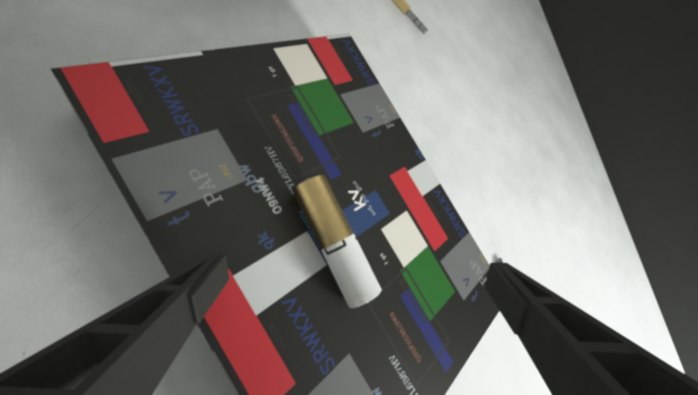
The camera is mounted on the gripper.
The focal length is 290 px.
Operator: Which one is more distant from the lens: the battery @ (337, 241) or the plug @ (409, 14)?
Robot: The plug
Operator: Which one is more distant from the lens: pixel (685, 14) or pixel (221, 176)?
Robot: Pixel (685, 14)
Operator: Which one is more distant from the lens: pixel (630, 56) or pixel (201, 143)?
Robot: Pixel (630, 56)
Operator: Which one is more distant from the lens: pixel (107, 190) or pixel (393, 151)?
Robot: Pixel (393, 151)
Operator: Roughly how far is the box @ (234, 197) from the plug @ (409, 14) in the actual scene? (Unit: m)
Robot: Approximately 0.293 metres
